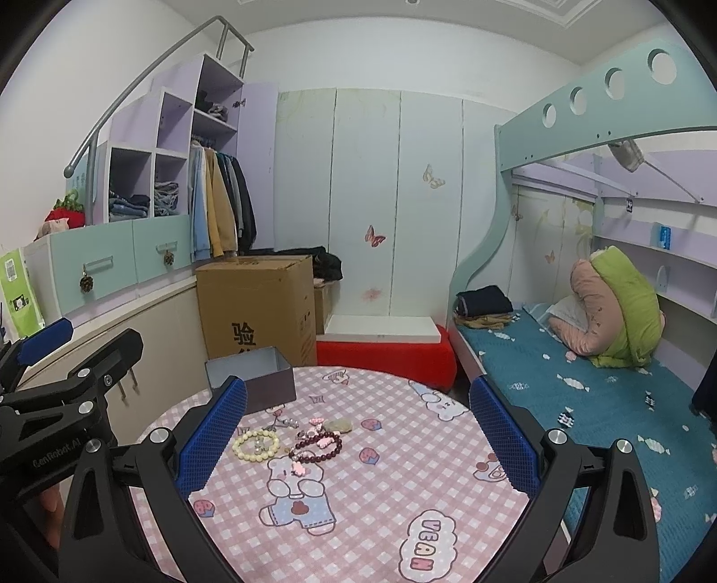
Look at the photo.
Of the red bench located at x=386, y=354 and the pink checked cloth located at x=403, y=449, the one with the larger depth is the red bench.
Of the bunk bed located at x=583, y=381 and pixel x=343, y=150, the one with the larger depth is pixel x=343, y=150.
Of pixel x=515, y=182 and pixel x=482, y=482, the one with the larger depth is pixel x=515, y=182.
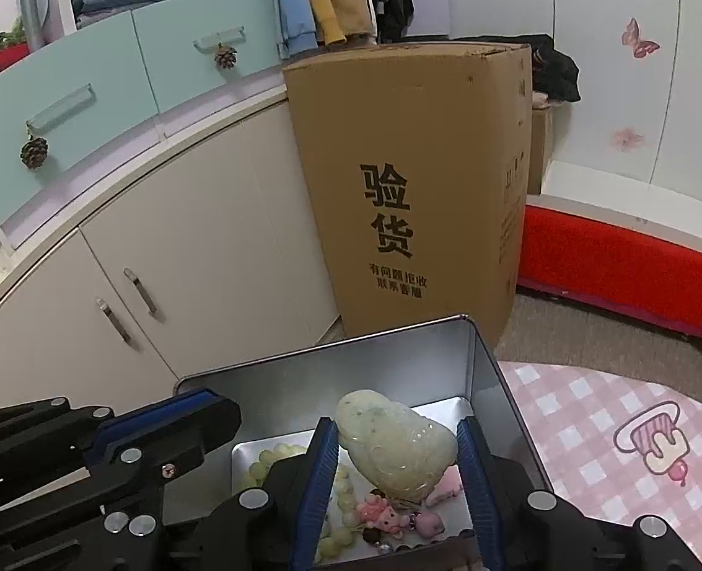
Of the pale green carved stone pendant located at x=393, y=452 and the bench located at x=635, y=268, the one with the larger depth is the bench.
Of pixel x=399, y=545 and pixel x=526, y=64, the one with the larger depth is pixel x=526, y=64.
Of pixel x=330, y=316 and the upright cardboard box located at x=415, y=177, the one with the larger depth is pixel x=330, y=316.
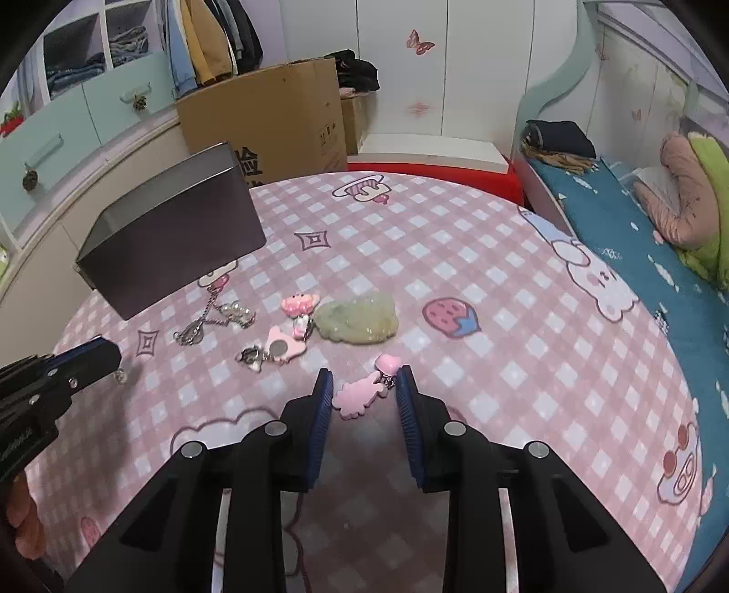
Of the open grey tin box located at x=182, y=247 and the pink charm located at x=358, y=396, the one with the larger depth is the open grey tin box.
Of pixel x=328, y=195 and the table located at x=501, y=319, the one with the larger depth is pixel x=328, y=195.
Of pixel x=200, y=172 and pixel x=503, y=132, the one with the larger depth is pixel x=503, y=132.
